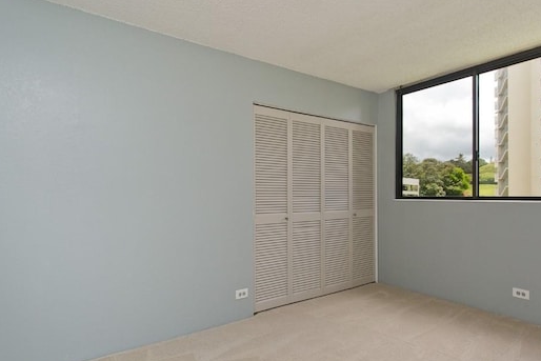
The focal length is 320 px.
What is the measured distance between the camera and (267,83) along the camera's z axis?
3322mm

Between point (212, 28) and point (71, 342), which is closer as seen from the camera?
point (71, 342)

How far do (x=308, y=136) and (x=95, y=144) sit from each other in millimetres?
2148

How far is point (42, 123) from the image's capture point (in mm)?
2233

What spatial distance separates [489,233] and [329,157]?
182cm

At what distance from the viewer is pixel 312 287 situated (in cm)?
364

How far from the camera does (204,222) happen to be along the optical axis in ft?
9.41

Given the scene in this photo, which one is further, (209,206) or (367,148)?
(367,148)

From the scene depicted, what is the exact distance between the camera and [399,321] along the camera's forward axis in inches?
116

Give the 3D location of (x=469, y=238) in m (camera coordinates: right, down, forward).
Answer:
(2.08, 0.60, 3.31)

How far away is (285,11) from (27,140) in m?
1.95

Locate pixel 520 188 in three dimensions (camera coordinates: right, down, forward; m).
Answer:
(2.40, 0.08, 3.06)

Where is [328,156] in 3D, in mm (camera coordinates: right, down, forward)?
(697, -282, 3859)

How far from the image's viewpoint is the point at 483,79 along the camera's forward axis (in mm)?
3354

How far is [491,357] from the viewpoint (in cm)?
227

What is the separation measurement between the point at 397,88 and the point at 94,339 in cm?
406

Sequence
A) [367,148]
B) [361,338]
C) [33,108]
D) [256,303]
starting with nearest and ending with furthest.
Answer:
1. [33,108]
2. [361,338]
3. [256,303]
4. [367,148]

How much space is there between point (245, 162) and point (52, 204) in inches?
62.0

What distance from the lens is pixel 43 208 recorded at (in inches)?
86.7

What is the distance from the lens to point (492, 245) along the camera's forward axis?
3136 mm

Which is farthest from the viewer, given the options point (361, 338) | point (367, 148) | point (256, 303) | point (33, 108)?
point (367, 148)

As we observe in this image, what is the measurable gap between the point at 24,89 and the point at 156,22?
3.37 ft

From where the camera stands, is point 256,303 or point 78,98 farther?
point 256,303
